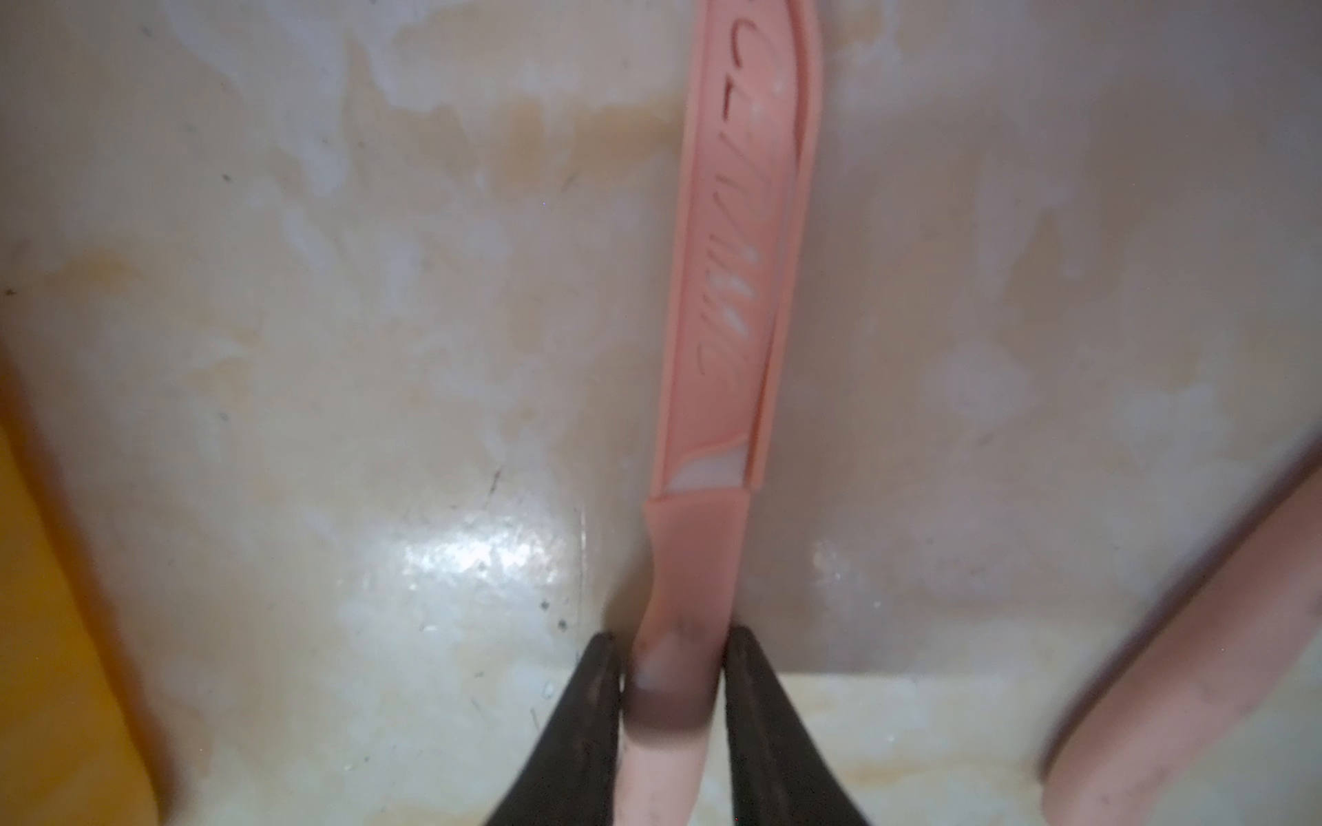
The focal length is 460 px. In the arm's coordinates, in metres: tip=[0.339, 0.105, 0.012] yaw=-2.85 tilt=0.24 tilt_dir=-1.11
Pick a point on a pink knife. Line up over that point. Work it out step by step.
Pink knife: pixel (728, 288)
Spot straight below the gripper: (665, 671)
Offset right in the image ≈ 0.010 m
Offset up in the image ≈ 0.071 m
Image right, in the arm's axes = (cos(yaw), sin(yaw)) = (cos(-2.85), sin(-2.85)) = (-0.958, -0.287)
Image up, in the arm's axes = (-sin(yaw), cos(yaw)) = (0.287, -0.958)
Move = offset right * image right + offset up * image up = 0.010 * (-0.958, -0.287) + 0.071 * (0.287, -0.958) = (0.011, -0.071) m
Target = tip + move = (0.339, 0.105) + (0.011, -0.071) = (0.350, 0.034) m
Distance to move = sqrt(0.011^2 + (-0.071)^2) = 0.072 m
Lined up before moving (within 0.02 m)? 0.072 >= 0.02, so no
